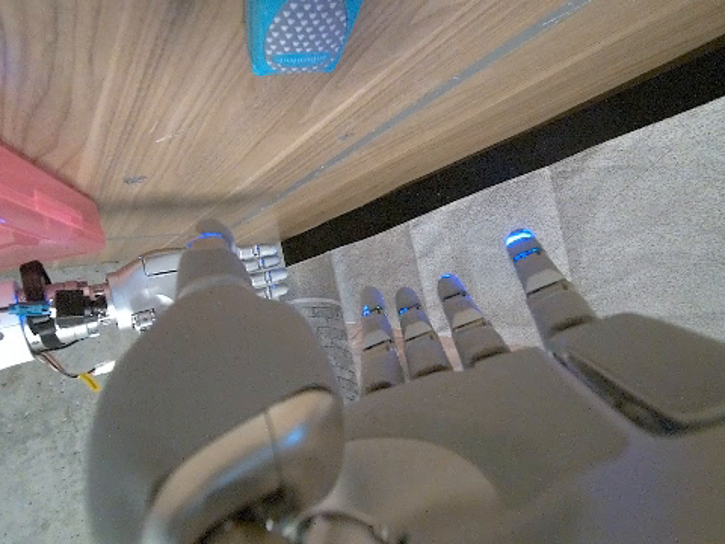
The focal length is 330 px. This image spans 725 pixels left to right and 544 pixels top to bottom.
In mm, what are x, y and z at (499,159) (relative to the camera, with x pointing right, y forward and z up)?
(209, 539, 159)

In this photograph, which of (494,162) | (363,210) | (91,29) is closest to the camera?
(91,29)

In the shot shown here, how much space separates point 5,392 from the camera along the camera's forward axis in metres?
0.581

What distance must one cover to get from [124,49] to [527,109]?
423mm

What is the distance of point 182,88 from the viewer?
0.231 m

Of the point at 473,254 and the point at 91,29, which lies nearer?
the point at 91,29

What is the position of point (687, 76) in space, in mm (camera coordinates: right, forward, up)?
(349, 393, 192)

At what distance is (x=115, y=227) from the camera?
49.5cm

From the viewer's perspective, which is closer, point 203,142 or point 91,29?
point 91,29

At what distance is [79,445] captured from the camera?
0.644 m

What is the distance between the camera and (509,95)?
0.380 m

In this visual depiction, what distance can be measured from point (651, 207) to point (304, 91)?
1.296 ft

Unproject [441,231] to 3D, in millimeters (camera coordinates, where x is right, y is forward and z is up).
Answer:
(131, 575, 61)

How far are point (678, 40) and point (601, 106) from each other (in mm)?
104

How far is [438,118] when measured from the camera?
15.56 inches

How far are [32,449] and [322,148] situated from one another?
765mm

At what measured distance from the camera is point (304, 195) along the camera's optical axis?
0.565 meters

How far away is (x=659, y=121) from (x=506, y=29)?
24.3 cm

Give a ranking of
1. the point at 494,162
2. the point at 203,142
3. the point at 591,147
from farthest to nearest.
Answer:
the point at 494,162
the point at 591,147
the point at 203,142

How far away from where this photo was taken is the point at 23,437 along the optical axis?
58.7 cm

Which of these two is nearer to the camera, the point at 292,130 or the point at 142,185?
the point at 292,130

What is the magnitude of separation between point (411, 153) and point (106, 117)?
0.362 meters

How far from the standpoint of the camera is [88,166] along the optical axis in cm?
30.1
